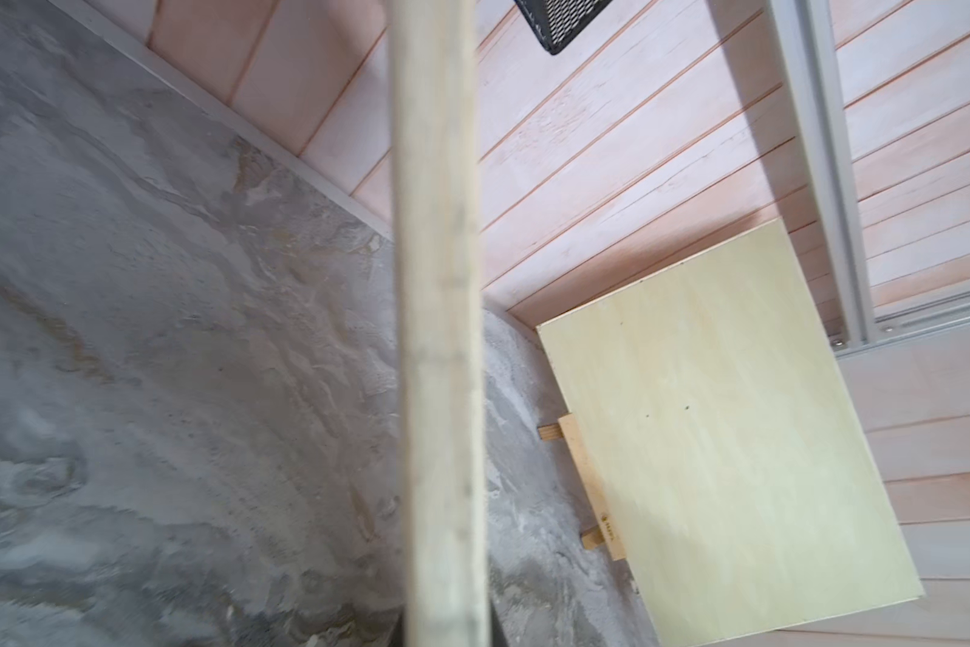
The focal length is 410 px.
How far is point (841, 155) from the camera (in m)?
0.373
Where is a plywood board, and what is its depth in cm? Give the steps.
Pixel: (696, 370)
Endpoints: (658, 272), (793, 624)
Size in the image = sqrt((793 - 658)**2 + (624 - 272)**2) = 377 px
Physical size ~ 43.3 cm
Depth = focal length * physical size / size in the image = 410 * 43.3 / 377 = 47.1 cm
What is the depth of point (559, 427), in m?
0.547
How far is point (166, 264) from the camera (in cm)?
28.9
